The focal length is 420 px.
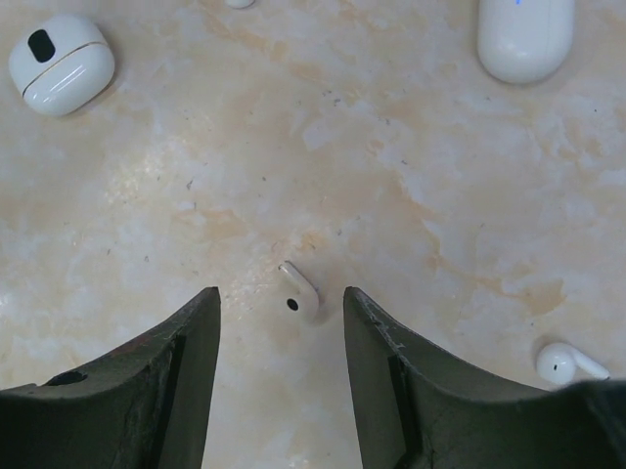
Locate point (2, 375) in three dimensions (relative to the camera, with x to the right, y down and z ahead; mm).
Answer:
(-176, 80, 228)

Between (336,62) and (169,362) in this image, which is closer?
(169,362)

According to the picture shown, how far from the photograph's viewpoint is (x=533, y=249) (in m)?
0.205

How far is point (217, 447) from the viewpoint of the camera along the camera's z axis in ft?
0.703

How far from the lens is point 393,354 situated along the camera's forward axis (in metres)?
0.088

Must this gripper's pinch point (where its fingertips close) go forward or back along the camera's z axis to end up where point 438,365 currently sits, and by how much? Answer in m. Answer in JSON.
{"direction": "back", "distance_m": 0.066}

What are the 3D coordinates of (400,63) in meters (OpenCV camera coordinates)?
(0.044, -0.087, 0.216)

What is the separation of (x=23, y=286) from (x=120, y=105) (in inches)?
4.58

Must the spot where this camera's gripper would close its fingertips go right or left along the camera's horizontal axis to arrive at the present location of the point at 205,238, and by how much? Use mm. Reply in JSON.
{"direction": "left", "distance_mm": 46}

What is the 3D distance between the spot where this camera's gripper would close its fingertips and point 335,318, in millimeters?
71

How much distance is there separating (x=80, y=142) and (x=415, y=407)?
0.769ft

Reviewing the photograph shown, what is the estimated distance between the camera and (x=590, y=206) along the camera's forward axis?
20.4 centimetres

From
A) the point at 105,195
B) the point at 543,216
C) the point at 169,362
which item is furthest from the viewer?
the point at 105,195

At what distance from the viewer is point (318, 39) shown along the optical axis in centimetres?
22.1

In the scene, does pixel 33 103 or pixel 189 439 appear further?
pixel 33 103

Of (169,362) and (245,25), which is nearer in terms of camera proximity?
(169,362)

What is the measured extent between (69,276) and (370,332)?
0.195m

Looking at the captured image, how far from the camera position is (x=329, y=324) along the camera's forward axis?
0.213 metres

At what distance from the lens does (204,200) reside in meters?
0.222

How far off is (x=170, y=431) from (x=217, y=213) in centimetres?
15.0

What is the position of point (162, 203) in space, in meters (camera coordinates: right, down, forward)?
(-0.081, -0.017, 0.225)

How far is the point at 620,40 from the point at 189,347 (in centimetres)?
23.9

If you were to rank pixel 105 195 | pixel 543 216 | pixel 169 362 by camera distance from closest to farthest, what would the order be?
1. pixel 169 362
2. pixel 543 216
3. pixel 105 195

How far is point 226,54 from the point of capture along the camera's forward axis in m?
0.226

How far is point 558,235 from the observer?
0.671 feet

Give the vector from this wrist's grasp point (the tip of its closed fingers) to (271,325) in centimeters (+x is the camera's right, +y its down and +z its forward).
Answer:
(-1.1, 2.5, 6.7)

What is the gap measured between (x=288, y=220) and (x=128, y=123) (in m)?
0.105
